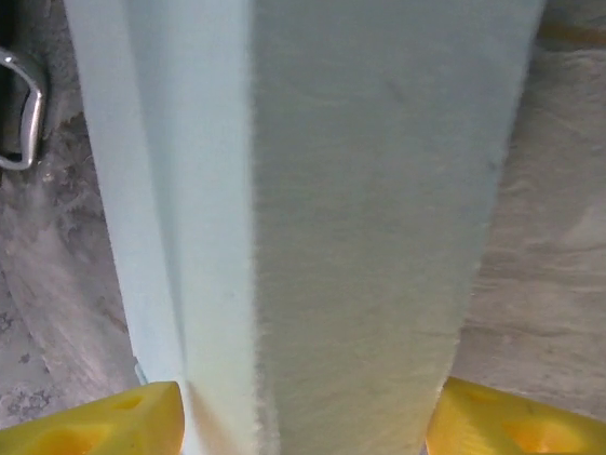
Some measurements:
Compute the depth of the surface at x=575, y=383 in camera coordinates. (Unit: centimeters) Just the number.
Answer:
9.2
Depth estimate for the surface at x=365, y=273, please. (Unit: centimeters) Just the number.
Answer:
6.9
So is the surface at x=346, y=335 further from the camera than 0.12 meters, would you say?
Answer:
no
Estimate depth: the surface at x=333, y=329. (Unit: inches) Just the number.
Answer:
2.8
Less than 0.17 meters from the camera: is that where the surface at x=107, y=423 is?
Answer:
yes
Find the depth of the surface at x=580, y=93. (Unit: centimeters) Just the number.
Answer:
7.6
